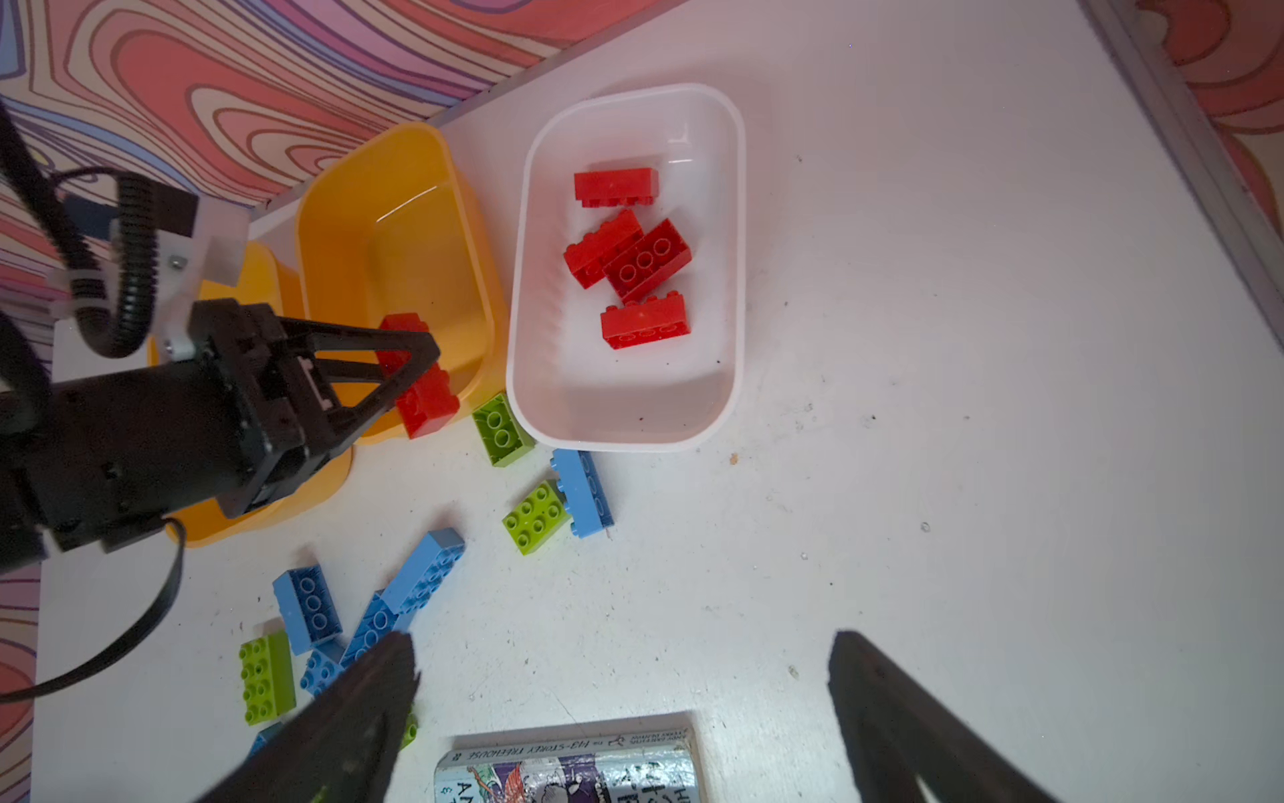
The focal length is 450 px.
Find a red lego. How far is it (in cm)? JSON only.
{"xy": [649, 322], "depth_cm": 32.9}
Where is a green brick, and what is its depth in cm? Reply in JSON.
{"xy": [265, 654], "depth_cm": 39.8}
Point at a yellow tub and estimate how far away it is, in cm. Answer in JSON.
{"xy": [394, 252], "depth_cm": 44.6}
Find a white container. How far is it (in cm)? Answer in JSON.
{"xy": [649, 397], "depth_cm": 35.4}
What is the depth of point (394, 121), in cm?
49.1
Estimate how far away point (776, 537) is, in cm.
31.6
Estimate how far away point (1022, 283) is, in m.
0.299
